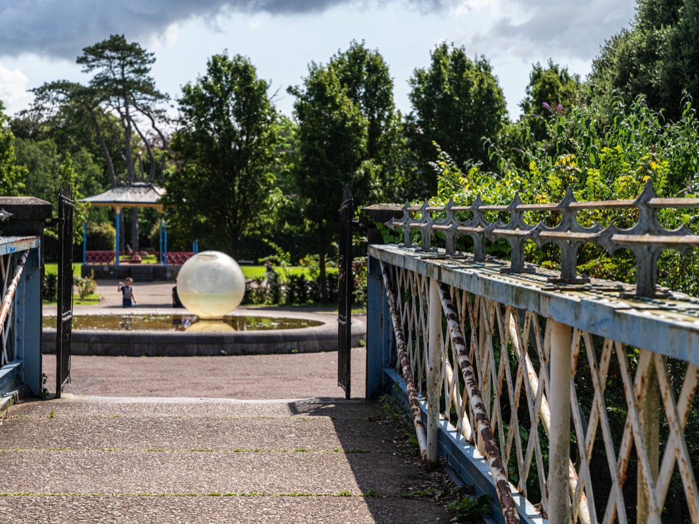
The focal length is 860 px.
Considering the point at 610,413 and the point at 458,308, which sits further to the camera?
the point at 610,413

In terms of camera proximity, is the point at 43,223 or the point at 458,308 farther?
the point at 43,223

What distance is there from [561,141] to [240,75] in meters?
25.1

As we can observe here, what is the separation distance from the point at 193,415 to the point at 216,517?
3063mm

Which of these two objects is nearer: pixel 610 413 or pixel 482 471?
pixel 482 471

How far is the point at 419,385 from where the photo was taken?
706 centimetres

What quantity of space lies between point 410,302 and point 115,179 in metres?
55.2

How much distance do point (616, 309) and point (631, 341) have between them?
6.3 inches

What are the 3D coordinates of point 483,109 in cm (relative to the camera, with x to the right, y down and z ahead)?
(526, -596, 3374)

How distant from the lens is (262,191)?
1262 inches

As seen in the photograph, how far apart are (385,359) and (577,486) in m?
5.13

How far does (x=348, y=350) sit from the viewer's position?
8.94 meters

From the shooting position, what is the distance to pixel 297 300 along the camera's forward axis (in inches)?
1077

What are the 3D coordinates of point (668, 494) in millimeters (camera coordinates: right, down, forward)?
(2580, 1883, 6974)

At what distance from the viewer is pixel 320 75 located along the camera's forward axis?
29.6 metres

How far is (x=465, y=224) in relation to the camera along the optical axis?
231 inches

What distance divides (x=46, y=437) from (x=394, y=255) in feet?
10.4

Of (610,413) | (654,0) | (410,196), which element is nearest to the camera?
(610,413)

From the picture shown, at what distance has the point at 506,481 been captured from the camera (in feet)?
14.0

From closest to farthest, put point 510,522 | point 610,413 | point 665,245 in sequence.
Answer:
point 665,245
point 510,522
point 610,413

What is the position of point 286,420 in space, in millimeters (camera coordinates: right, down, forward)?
(-551, 1392, 7545)

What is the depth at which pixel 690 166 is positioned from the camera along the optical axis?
7.70 metres

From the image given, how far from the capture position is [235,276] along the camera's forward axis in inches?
691
